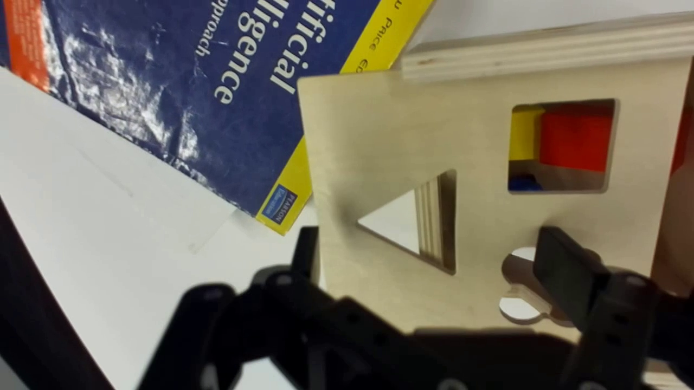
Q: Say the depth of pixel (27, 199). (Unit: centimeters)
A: Around 38.5 centimeters.
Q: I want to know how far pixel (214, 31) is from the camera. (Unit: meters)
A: Somewhere near 0.240 meters.
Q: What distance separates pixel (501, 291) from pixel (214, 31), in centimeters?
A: Somewhere around 21.5 centimeters.
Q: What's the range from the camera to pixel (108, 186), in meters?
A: Maybe 0.346 meters.
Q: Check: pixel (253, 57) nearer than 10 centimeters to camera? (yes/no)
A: no
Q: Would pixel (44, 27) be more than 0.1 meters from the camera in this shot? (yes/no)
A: yes
